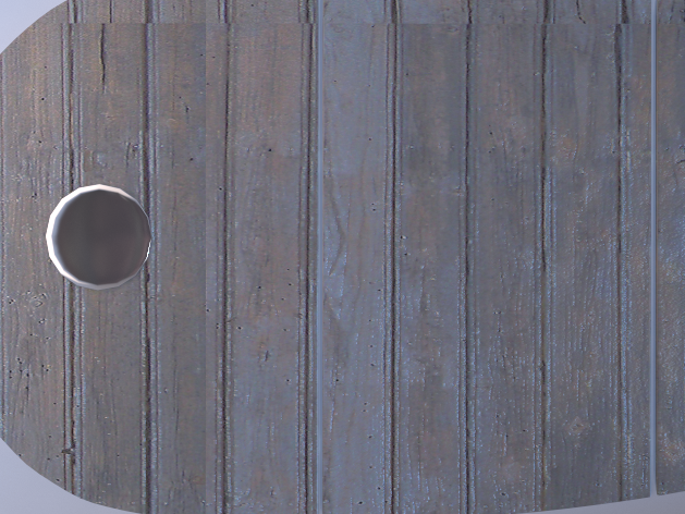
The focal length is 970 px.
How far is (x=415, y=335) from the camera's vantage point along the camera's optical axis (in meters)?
1.13

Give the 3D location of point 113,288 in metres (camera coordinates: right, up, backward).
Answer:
(-0.27, -0.04, -1.13)

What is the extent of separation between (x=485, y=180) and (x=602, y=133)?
15 cm

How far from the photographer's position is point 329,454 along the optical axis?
44.4 inches

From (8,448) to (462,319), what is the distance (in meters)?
0.55

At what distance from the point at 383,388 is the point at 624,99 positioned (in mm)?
439

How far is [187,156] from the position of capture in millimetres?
1129

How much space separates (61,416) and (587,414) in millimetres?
616

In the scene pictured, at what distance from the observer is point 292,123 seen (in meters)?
1.13

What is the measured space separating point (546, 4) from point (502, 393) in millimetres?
458

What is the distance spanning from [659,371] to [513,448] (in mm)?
193

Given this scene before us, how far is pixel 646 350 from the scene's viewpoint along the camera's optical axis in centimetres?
113

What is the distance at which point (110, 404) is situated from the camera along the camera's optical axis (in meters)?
1.13

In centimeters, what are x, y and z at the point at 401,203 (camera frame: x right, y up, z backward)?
(7, 6, -113)

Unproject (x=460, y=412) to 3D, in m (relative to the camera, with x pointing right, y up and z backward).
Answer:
(0.14, -0.18, -1.13)

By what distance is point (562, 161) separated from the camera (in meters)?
1.13

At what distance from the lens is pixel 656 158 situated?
1139 mm

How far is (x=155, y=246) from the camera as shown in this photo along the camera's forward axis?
1.13 meters
